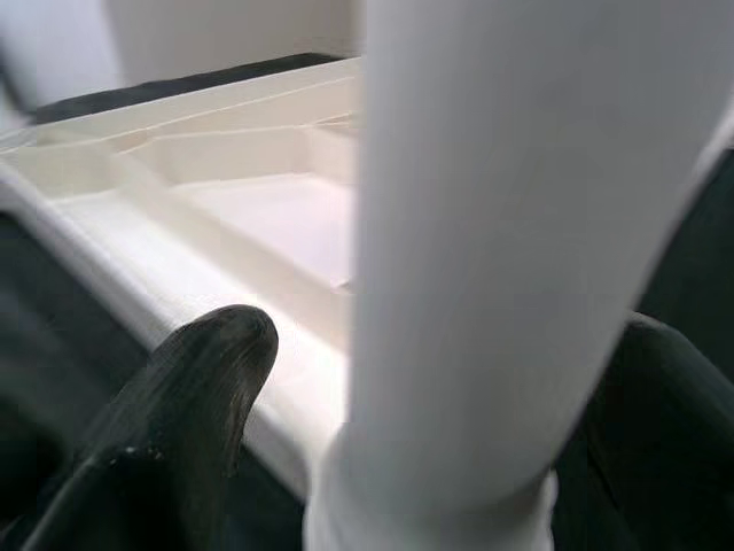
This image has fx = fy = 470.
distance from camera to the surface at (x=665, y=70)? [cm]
4.4
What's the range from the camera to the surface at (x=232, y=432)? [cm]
7.2
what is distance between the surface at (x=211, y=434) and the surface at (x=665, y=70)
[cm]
7.0
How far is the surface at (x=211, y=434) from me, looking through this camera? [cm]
6.6
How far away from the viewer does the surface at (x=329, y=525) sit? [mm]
74
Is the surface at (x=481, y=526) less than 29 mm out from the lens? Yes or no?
no
